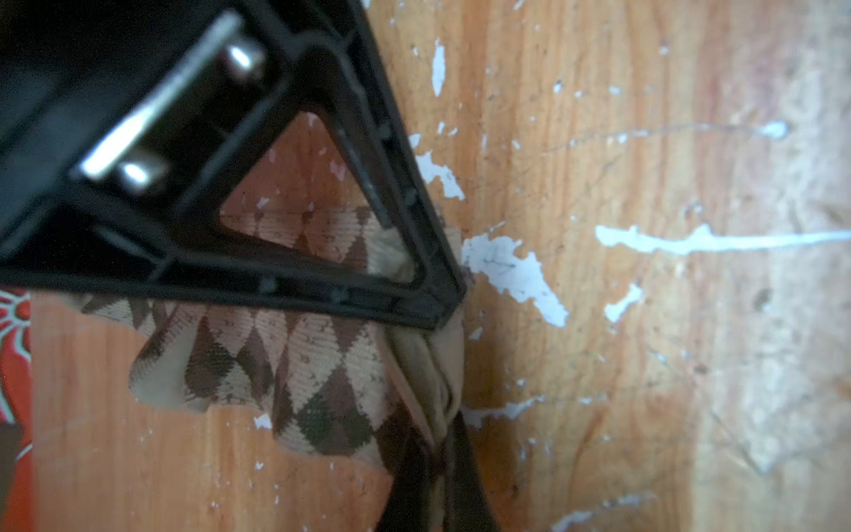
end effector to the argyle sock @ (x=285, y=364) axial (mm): 23
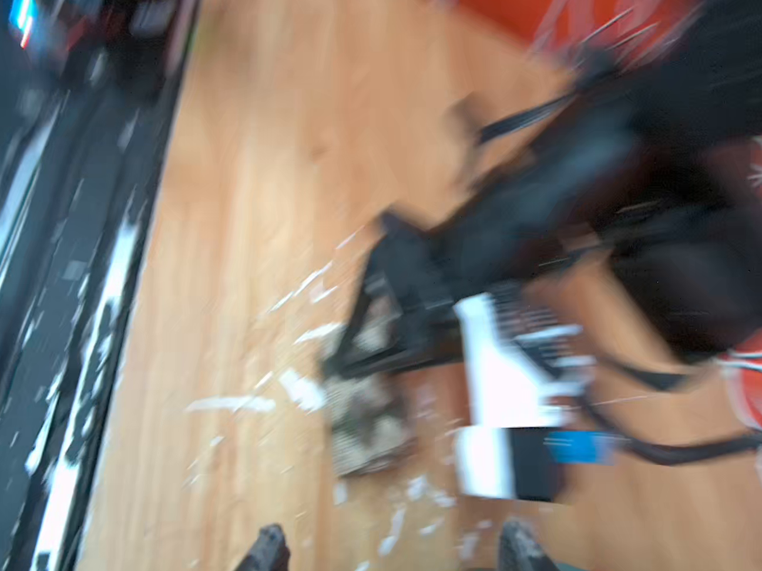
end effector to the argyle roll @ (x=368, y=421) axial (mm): 129
